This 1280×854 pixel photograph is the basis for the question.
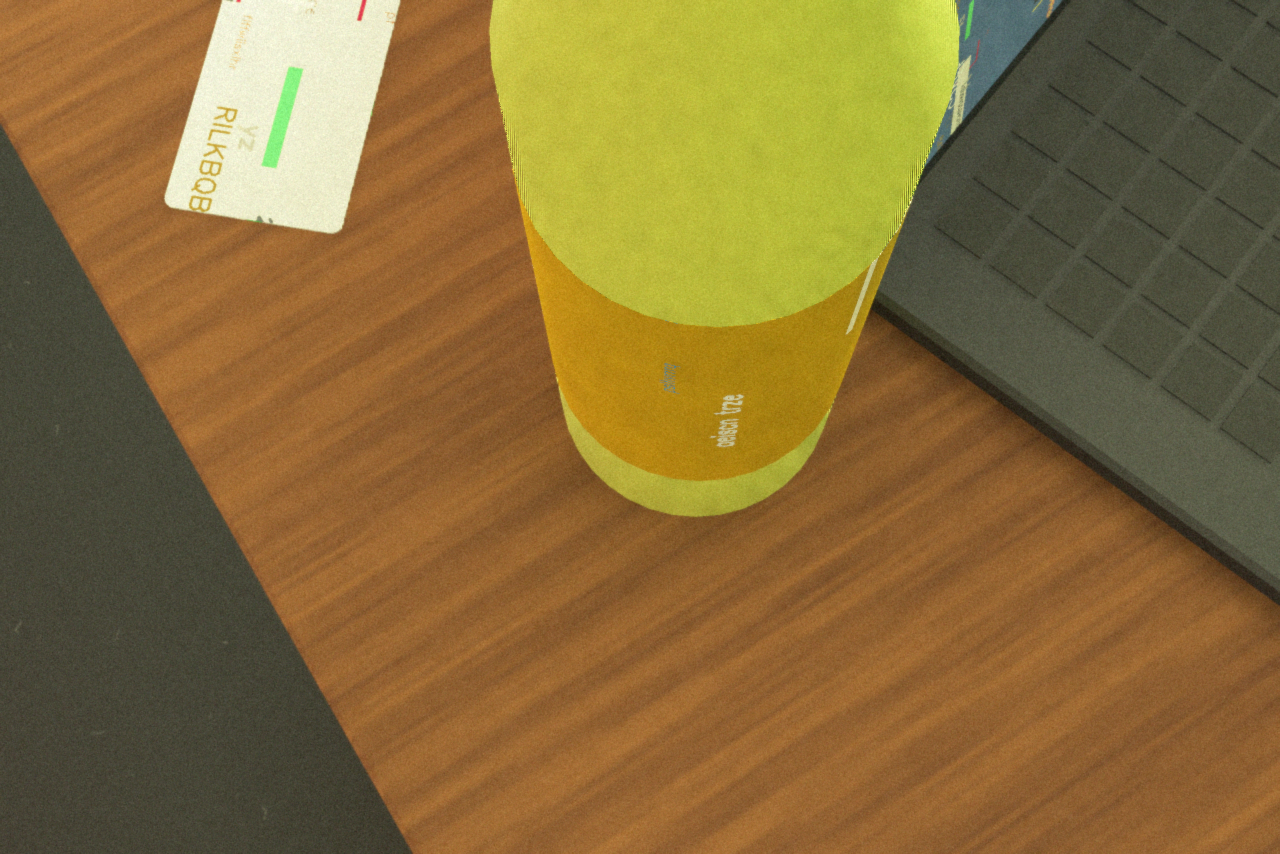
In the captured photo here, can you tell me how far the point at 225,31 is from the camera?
0.449 m

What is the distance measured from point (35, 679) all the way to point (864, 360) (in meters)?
1.037

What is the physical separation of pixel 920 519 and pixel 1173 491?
0.067m

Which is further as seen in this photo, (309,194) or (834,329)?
(309,194)

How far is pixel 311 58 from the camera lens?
0.446m

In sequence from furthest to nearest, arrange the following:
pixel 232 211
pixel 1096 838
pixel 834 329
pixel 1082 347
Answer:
1. pixel 232 211
2. pixel 1082 347
3. pixel 1096 838
4. pixel 834 329

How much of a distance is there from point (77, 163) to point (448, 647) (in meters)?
0.185

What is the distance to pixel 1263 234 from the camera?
413 millimetres

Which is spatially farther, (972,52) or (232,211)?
(232,211)

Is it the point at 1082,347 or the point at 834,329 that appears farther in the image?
the point at 1082,347

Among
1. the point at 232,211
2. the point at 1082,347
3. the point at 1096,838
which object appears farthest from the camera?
the point at 232,211

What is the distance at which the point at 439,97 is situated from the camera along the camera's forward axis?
44.2 cm

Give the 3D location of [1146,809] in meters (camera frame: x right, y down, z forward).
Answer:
(0.132, 0.100, 0.381)

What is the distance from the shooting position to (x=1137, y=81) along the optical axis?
1.401ft

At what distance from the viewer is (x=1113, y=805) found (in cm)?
38.2

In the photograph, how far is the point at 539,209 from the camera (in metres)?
0.252

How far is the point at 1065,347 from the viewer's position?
1.325 ft

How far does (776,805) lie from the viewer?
38.2 centimetres

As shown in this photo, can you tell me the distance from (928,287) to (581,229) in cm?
19.2

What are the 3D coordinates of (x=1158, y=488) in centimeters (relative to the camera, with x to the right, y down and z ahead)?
(13.9, 1.6, 39.2)

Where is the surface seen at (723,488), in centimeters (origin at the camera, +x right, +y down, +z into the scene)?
(2.1, 1.6, 37.6)

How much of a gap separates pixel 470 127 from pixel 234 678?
909 mm

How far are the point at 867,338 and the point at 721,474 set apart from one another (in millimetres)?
82
